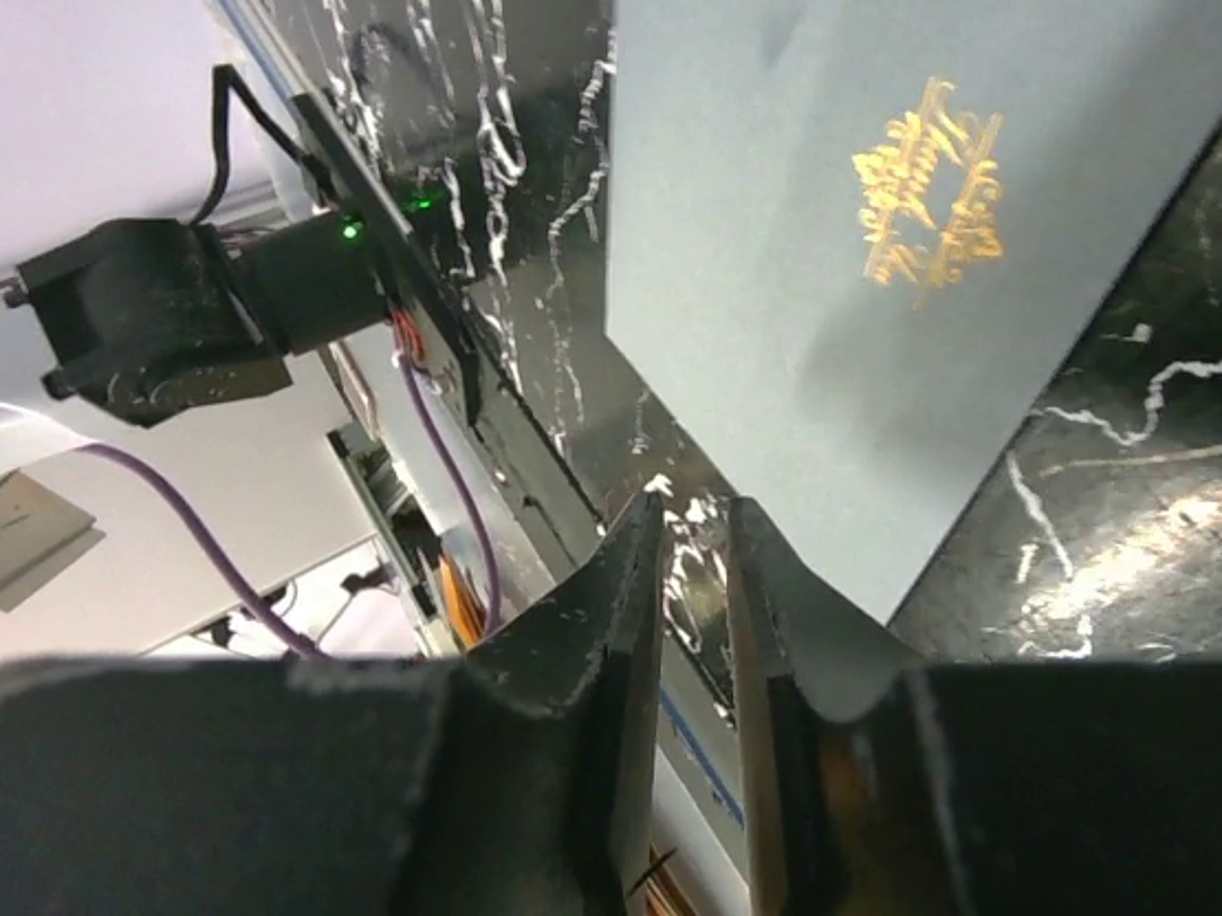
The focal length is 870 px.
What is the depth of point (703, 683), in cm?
32.9
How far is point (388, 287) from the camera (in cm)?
43.2
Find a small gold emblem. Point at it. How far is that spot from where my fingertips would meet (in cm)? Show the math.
Where the fingertips would meet: at (694, 509), depth ≈ 14.9 cm
Small gold emblem: at (928, 135), depth ≈ 11.8 cm
Forward = object depth − fingertip depth = 11.8 − 14.9 = -3.1 cm
Right of the fingertips ≈ 3.3 cm
Down from the fingertips ≈ -5.5 cm
Distance = √(forward² + right² + down²) = √((-3.1)² + 3.3² + (-5.5)²) = 7.1 cm
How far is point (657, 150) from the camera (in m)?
0.18
